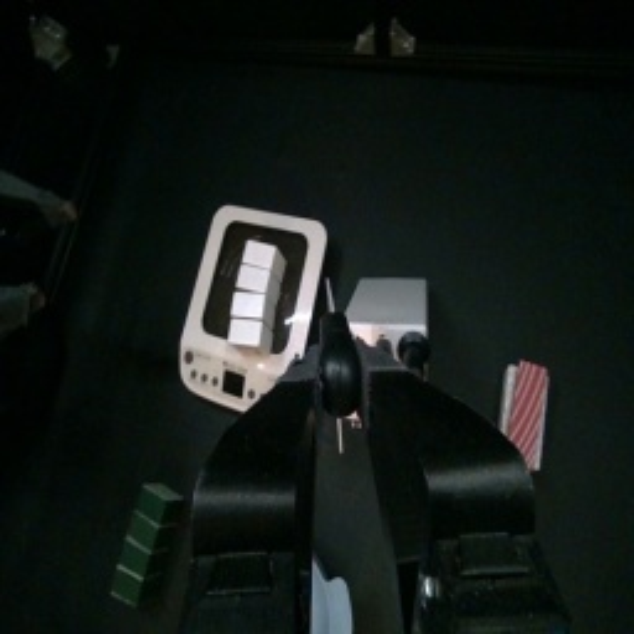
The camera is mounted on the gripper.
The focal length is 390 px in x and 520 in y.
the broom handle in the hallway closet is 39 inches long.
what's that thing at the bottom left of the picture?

it's a row of green blocks.

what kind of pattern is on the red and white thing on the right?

it has diagonal stripes.

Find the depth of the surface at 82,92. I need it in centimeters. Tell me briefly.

Maybe 64.7 centimetres.

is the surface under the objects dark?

yes, the surface is very dark, almost black.

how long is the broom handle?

39 inches

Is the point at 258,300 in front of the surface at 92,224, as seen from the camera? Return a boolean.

true

